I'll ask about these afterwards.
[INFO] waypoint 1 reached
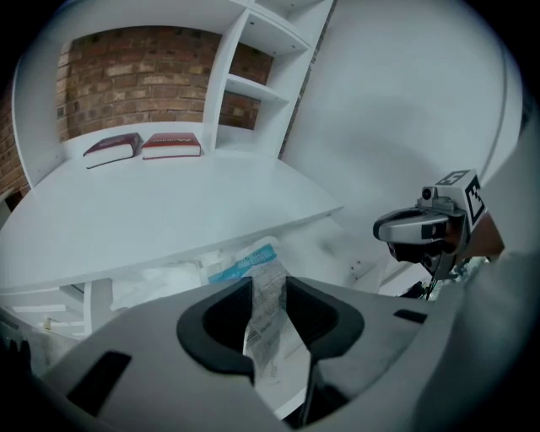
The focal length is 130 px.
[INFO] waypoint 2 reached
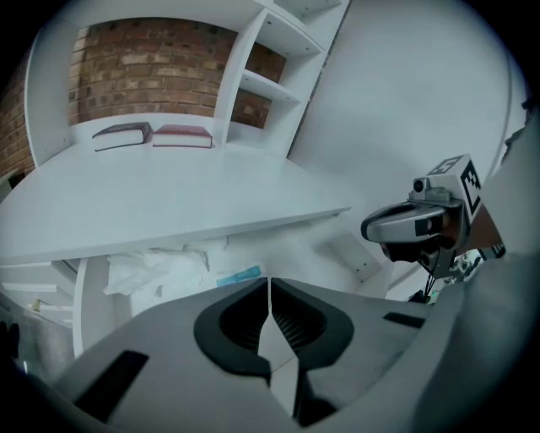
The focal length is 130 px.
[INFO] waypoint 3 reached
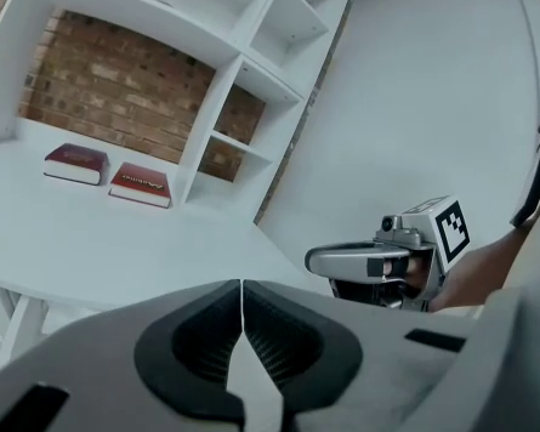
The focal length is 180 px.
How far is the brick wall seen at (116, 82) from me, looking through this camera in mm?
432 millimetres

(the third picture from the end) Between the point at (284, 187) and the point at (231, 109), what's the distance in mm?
585 millimetres

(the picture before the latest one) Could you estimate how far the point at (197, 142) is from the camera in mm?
315 millimetres

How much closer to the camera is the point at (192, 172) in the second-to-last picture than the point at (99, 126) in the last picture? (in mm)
265 millimetres

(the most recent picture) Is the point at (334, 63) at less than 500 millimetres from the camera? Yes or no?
no

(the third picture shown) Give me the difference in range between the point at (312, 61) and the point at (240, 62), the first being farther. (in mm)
153 millimetres

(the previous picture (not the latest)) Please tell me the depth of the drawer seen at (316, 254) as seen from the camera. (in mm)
330 millimetres

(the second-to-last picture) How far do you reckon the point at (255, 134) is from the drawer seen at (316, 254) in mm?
648 millimetres

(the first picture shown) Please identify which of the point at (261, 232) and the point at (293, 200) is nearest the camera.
the point at (261, 232)

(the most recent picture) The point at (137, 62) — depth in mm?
438 millimetres

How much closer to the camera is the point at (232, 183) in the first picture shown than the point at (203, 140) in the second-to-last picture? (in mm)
50 millimetres

